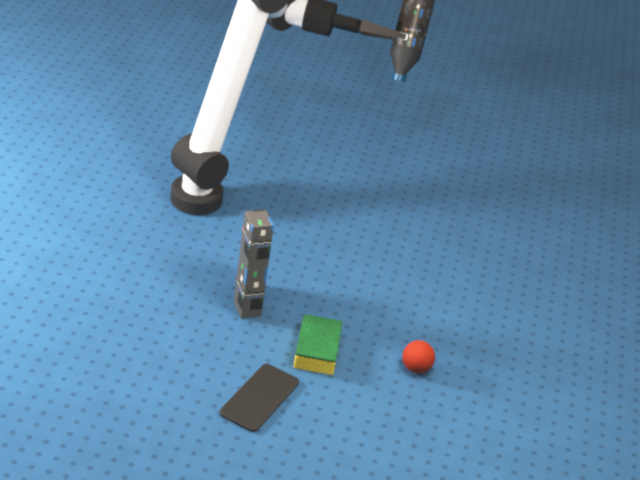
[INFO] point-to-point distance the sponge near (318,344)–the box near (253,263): 0.18 m
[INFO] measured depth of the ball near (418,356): 2.11 m
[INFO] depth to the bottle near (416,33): 2.59 m
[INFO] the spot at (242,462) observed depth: 1.92 m
